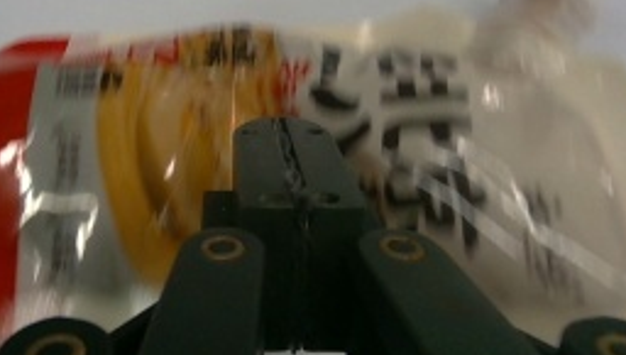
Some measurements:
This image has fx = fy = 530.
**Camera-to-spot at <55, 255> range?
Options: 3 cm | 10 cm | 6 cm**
10 cm

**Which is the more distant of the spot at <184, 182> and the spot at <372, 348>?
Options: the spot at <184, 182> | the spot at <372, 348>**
the spot at <184, 182>

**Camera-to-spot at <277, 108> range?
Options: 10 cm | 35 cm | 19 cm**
10 cm

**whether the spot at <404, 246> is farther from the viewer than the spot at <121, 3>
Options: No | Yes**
No

